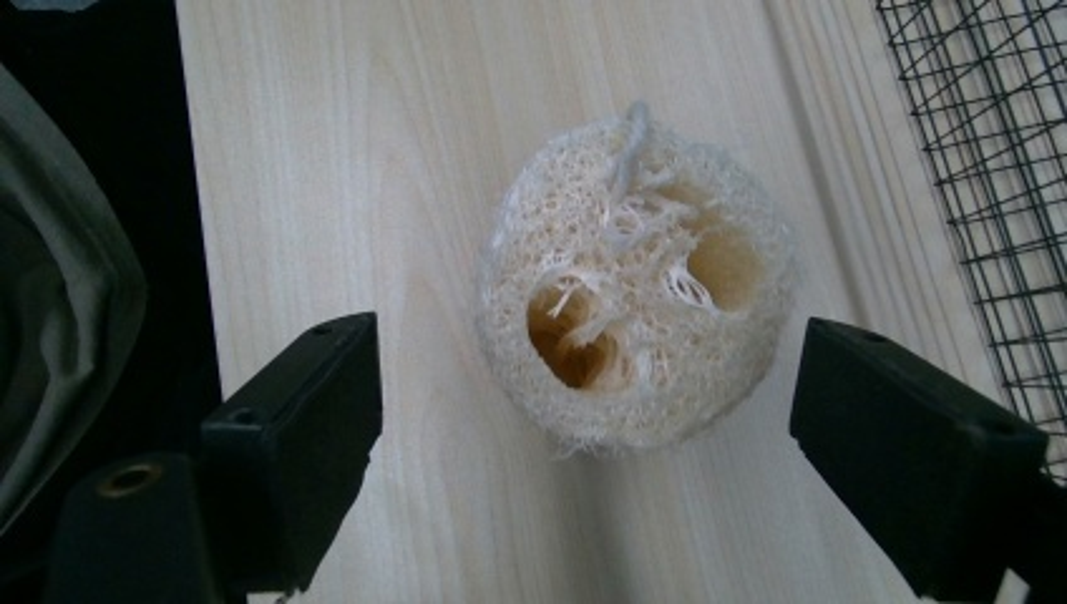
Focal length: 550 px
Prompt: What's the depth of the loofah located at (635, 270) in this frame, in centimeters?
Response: 9.9 cm.

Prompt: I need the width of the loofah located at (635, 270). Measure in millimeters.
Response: 58 mm.

